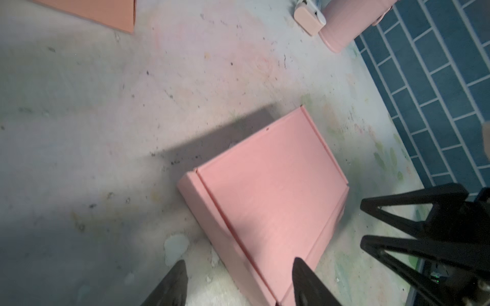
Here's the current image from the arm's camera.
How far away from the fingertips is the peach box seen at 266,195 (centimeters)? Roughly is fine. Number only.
5
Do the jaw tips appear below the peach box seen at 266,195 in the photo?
Yes.
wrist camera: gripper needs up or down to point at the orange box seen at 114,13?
up
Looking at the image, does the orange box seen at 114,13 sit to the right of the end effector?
No.
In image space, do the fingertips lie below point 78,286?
No.
